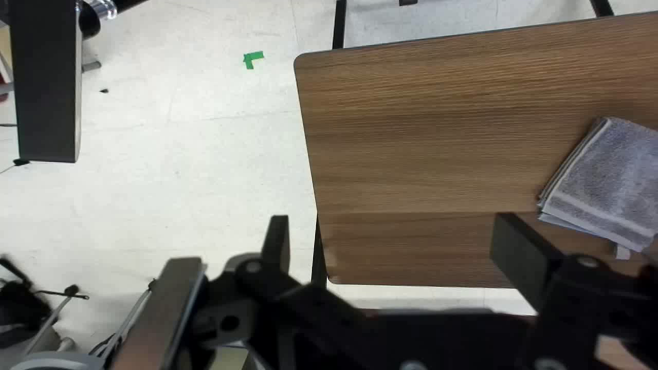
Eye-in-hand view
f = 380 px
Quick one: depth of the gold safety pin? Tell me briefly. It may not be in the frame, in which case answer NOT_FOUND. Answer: NOT_FOUND
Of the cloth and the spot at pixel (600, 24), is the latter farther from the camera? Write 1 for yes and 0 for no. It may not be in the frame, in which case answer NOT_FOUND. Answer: 0
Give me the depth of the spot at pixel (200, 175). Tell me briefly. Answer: Relative to the camera, the spot at pixel (200, 175) sits at a depth of 155.1 centimetres.
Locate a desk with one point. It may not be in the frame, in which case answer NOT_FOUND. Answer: (412, 154)
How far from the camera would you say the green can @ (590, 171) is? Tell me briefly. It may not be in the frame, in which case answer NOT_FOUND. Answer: NOT_FOUND
